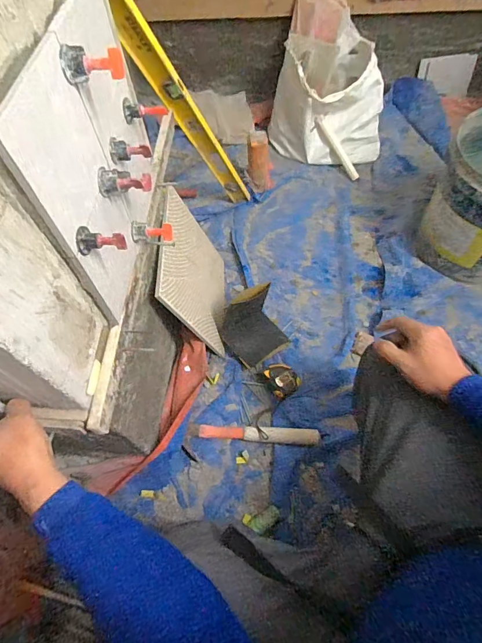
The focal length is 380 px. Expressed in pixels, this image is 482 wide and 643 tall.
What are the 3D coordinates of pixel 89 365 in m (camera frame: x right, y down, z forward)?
(-0.193, 0.056, 0.488)

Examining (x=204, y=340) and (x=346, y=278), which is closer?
(x=204, y=340)

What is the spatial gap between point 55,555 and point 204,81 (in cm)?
149.1

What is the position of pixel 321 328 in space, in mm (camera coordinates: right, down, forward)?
(204, 17, 975)

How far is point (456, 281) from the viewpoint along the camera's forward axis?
1.000 meters

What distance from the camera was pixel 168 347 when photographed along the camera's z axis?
895mm

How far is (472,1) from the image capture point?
1.155 meters

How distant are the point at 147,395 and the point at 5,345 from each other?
0.421 m

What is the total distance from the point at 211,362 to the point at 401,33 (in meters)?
1.229

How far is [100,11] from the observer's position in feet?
1.473

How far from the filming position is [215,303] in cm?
96.0

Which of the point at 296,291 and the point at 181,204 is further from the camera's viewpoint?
the point at 296,291

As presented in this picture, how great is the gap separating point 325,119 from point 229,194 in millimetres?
378

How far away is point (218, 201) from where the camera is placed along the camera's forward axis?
1.222m

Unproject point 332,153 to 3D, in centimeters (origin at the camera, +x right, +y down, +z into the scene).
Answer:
(29.2, -53.4, 122.1)

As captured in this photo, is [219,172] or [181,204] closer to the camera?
[181,204]

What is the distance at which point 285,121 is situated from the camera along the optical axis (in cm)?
122.7

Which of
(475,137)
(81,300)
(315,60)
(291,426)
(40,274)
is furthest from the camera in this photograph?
(315,60)

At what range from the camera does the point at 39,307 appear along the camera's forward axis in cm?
37.7

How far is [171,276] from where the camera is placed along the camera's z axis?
756mm

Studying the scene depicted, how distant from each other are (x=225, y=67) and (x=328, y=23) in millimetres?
392

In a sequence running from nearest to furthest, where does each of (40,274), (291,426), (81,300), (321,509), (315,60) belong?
(40,274), (81,300), (321,509), (291,426), (315,60)

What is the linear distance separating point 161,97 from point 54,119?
0.505 metres
